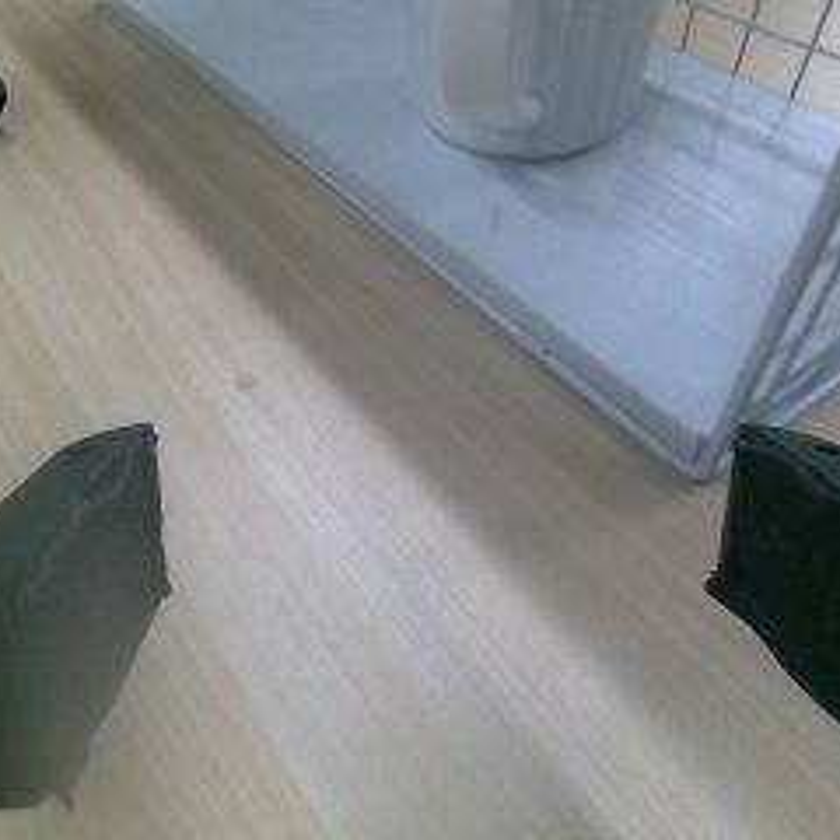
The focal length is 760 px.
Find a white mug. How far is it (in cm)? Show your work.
Position in the image: (523, 64)
Opposite edges: (411, 78), (642, 78)
Span in pixels = 642 − 411 = 231 px
Physical span ≈ 7.7 cm
Distance = focal length × physical span ÷ span in pixels = 760 × 7.7 ÷ 231 = 25.3 cm
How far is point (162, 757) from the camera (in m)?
0.152
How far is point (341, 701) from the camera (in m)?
0.158
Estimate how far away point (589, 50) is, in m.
0.229
